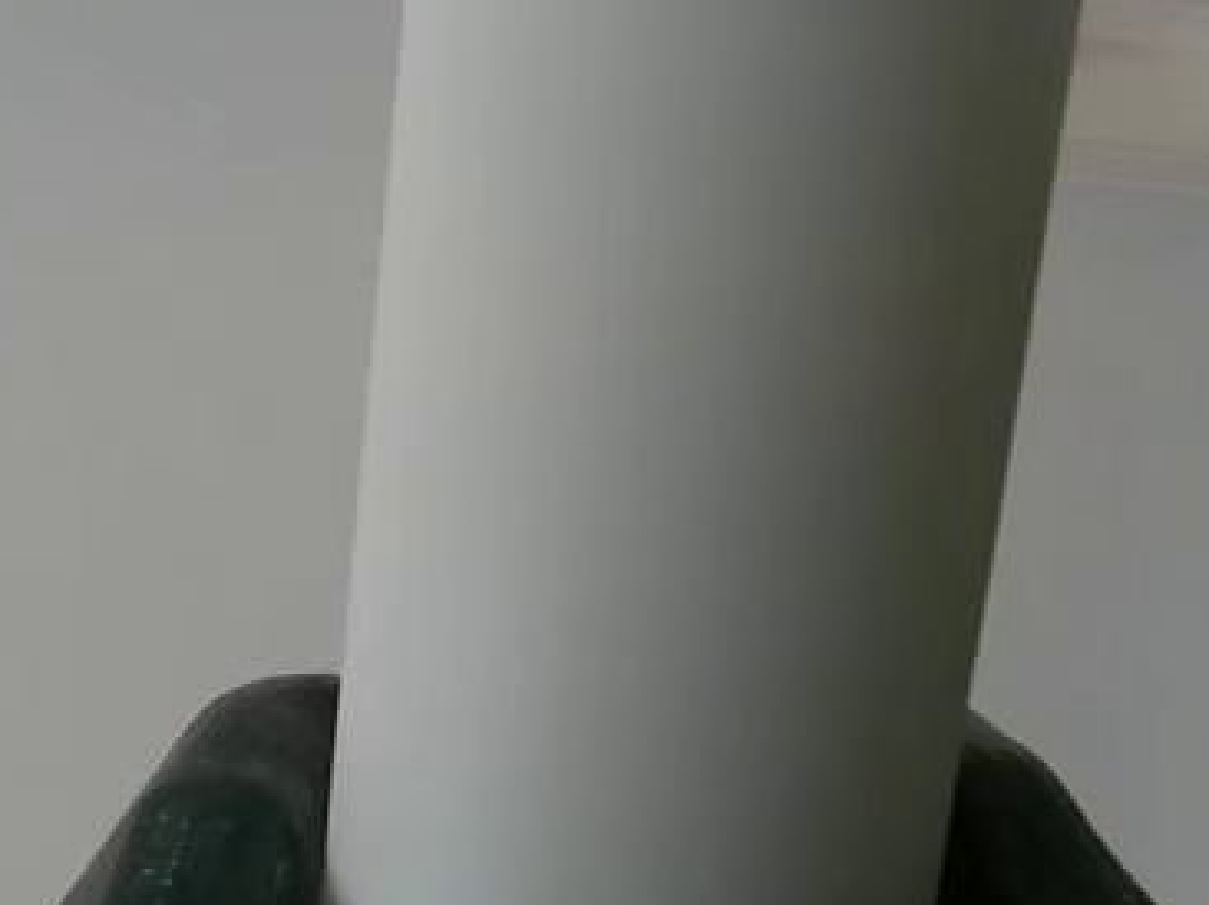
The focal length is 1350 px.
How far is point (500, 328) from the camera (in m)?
0.062
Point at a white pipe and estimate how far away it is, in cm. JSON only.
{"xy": [734, 61], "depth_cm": 5.8}
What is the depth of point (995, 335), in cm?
6.4
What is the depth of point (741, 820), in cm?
6.1
